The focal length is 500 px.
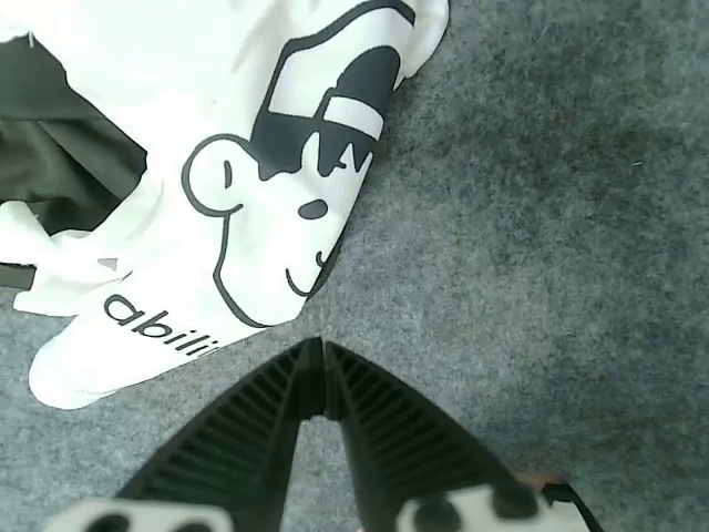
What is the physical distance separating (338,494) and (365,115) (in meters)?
0.182

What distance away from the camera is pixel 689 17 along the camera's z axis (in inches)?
7.89

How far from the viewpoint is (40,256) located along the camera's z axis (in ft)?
0.628

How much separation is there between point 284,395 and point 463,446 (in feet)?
0.130

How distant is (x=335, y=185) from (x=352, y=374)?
8.1cm

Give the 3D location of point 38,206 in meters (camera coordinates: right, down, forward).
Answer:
(-0.127, -0.024, 0.203)

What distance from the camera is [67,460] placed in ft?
0.861

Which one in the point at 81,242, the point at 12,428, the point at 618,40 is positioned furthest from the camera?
the point at 12,428

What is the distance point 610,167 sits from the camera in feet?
0.700

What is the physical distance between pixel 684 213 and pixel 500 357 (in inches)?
3.90

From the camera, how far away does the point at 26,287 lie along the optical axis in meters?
0.231

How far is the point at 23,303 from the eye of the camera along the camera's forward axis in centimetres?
19.6

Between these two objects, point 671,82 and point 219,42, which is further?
point 671,82

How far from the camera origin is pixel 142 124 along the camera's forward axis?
159 millimetres

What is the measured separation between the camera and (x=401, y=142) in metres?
0.219

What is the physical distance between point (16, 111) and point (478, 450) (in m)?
0.196

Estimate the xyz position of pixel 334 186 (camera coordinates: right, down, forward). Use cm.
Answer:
(-0.7, -2.9, 17.7)

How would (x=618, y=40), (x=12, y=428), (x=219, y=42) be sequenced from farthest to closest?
1. (x=12, y=428)
2. (x=618, y=40)
3. (x=219, y=42)

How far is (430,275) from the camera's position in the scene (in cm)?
22.8

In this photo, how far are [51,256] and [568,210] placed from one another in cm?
21.1

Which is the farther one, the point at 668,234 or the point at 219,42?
the point at 668,234

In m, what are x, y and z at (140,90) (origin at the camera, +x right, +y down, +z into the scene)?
(-0.062, -0.052, 0.147)

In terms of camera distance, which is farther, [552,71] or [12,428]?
[12,428]
